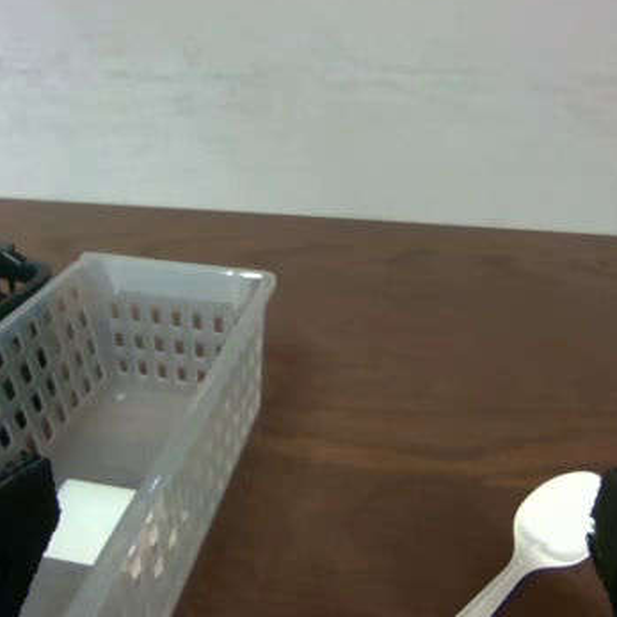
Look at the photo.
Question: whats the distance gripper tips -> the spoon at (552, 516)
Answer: 237 millimetres

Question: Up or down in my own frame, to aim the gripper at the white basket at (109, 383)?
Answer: Down

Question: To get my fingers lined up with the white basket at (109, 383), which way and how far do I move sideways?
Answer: Left by 141 millimetres

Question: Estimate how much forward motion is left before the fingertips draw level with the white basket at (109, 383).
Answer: 249 millimetres

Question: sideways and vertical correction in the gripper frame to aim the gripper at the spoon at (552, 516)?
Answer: Right by 115 millimetres and down by 149 millimetres

